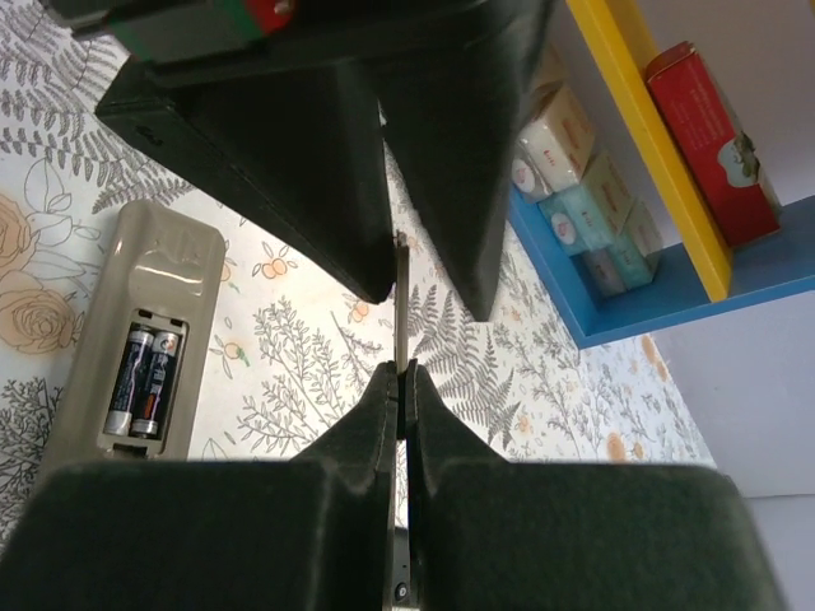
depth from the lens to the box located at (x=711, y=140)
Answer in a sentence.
From where the picture was taken, the box located at (x=711, y=140) is about 17.0 inches away.
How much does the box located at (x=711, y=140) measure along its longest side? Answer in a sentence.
Measured along its longest side, the box located at (x=711, y=140) is about 7.5 inches.
